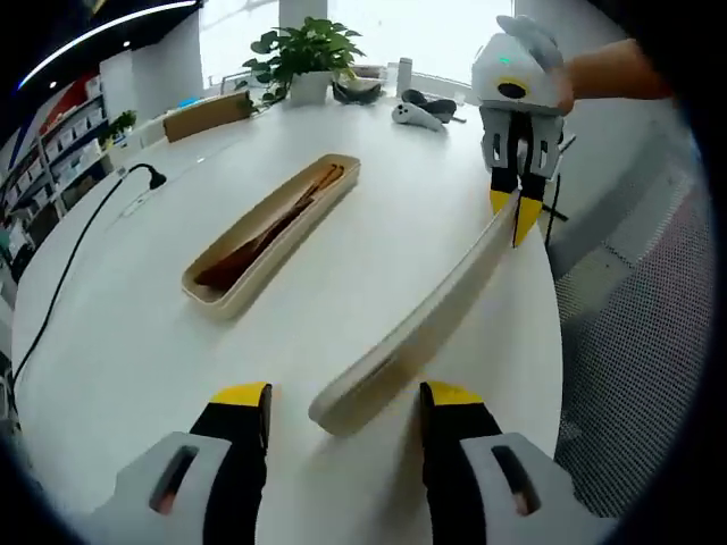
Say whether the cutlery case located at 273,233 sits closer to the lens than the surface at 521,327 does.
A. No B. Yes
A
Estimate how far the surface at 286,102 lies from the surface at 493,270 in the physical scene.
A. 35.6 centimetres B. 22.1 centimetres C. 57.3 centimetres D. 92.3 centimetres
D
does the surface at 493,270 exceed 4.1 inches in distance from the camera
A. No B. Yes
B
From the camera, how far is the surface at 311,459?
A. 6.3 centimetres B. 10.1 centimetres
B
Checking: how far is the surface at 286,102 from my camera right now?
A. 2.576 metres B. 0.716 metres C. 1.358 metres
B
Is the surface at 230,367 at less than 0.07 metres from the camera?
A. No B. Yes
A
